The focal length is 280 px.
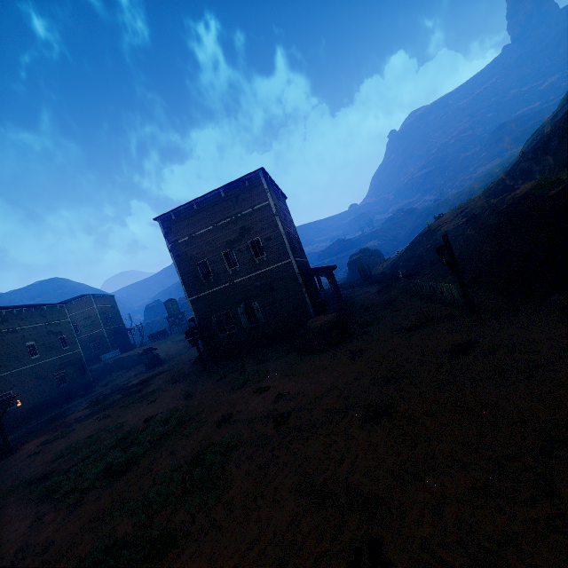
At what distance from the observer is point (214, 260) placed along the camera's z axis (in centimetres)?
1936

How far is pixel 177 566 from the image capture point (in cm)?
451

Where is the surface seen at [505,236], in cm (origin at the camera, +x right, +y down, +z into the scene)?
(938, -201, 1203)

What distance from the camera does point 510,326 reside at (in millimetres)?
8109

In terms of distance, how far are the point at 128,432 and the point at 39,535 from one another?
16.1ft

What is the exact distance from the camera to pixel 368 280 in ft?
106

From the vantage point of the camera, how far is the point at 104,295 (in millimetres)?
51438

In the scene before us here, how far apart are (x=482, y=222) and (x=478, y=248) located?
2.18 metres

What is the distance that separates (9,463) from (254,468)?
1670 centimetres

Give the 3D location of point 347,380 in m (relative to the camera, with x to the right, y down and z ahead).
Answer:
(2.03, 3.08, 9.08)

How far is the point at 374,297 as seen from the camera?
75.9 ft

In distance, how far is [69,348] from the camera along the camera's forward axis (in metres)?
33.9

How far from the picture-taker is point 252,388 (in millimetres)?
11820

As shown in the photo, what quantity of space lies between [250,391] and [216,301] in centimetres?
925

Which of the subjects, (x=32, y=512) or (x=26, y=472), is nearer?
(x=32, y=512)

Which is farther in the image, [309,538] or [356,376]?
[356,376]

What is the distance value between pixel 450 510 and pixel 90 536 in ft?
23.5

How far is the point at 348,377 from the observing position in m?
9.27

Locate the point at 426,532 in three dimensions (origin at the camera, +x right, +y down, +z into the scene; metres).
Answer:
(1.81, 3.17, 3.62)

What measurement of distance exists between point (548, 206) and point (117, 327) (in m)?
58.8

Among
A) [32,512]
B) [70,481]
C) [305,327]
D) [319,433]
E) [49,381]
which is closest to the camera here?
[319,433]

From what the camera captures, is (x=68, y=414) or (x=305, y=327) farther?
(x=68, y=414)

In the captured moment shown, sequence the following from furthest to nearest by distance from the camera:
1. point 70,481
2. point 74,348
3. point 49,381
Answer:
point 74,348, point 49,381, point 70,481
